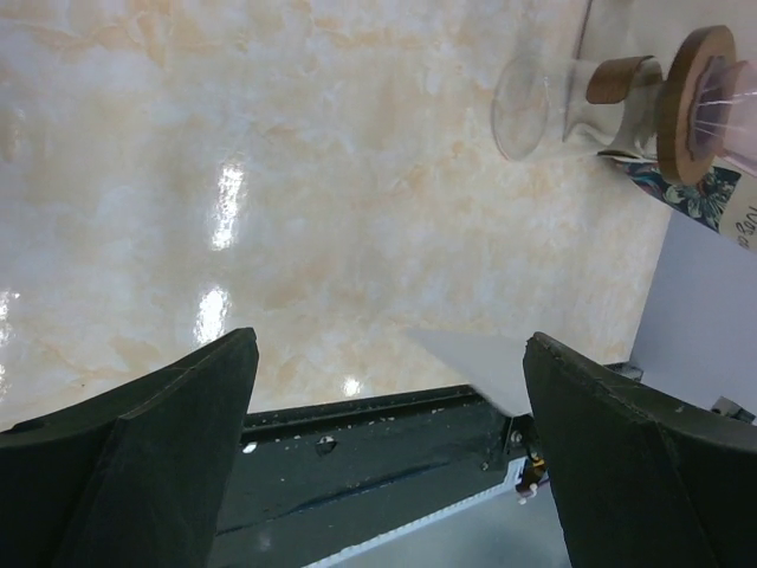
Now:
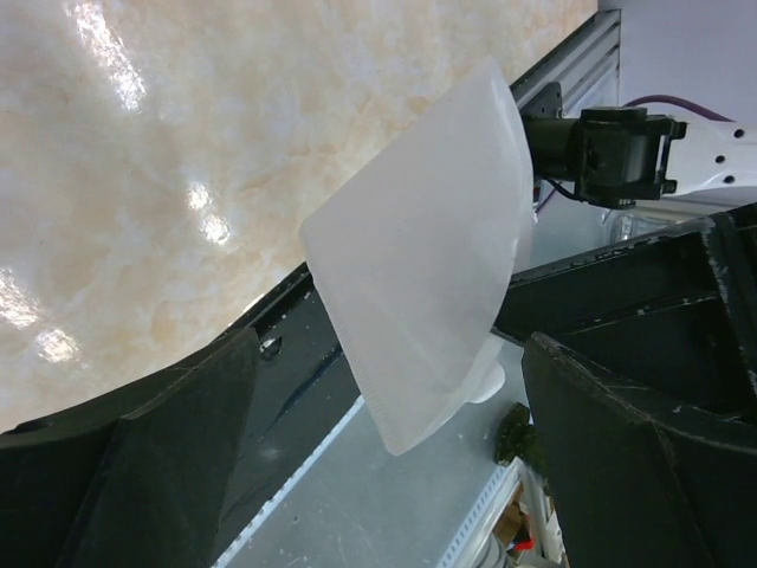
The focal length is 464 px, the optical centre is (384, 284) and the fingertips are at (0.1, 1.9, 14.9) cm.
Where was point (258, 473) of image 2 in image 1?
[244, 555]
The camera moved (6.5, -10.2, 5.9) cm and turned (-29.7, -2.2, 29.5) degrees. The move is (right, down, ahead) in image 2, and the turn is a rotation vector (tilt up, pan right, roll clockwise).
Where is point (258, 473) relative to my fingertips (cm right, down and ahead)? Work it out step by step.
Same point in image 1: (244, 555)
Lens distortion: small
Without the rotation = (244, 555) rotated by (29.7, 2.2, -29.5) degrees = (355, 320)
Disparity in y = 320 - 473 = -153 px
Pixels from centre = 320 - 284 = 36 px
Depth = (focal length × move down - pixels from centre × move ahead) / disparity = (464 × (-10.2) - 36 × 5.9) / (-153) = (-4732.8 - 212.4) / (-153) = -4945.2 / (-153) = 32.3 cm
Right of the camera ≈ -8.9 cm
Down from the camera ≈ 13.3 cm
From the fingertips = (right, down, depth) - fingertips = (-8.9, 13.3, 32.3) - (0.1, 1.9, 14.9) = (-9.0, 11.4, 17.4) cm
Would the fingertips close on that exact spot? no
